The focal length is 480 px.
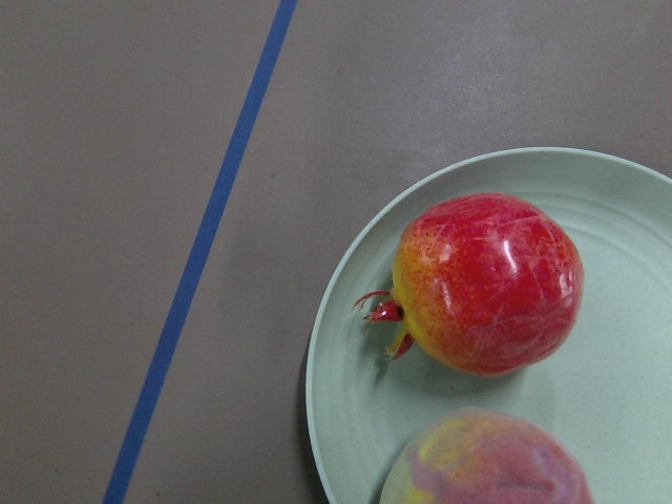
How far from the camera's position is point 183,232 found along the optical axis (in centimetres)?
26.5

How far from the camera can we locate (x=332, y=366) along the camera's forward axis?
233 millimetres

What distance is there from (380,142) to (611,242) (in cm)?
13.1

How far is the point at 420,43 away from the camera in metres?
0.283

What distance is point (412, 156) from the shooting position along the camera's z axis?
0.882 ft

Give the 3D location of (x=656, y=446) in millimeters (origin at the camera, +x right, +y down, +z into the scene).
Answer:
(151, 93, 227)

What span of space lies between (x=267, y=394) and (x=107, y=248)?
0.118m

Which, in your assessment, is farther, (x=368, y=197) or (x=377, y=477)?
(x=368, y=197)

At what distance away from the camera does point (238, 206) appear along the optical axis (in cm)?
26.7

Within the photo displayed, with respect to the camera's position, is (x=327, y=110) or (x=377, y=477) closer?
(x=377, y=477)

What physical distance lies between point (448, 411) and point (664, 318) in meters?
0.116

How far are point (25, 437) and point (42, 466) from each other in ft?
0.058

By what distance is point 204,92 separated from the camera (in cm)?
28.2

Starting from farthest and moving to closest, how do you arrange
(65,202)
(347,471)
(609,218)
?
1. (65,202)
2. (609,218)
3. (347,471)

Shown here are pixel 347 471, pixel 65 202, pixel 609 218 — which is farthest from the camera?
pixel 65 202

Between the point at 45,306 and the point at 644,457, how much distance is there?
0.311 metres

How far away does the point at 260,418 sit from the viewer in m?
0.244

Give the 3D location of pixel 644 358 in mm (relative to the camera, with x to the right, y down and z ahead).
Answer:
(150, 53, 236)

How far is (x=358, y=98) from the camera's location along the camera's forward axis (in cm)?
27.7

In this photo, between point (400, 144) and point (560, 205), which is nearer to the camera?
point (560, 205)

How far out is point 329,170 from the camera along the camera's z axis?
0.269 m

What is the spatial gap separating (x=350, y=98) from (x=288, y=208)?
7.4 centimetres

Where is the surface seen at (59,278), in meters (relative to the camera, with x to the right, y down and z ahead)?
(-0.151, 0.015, 0.263)
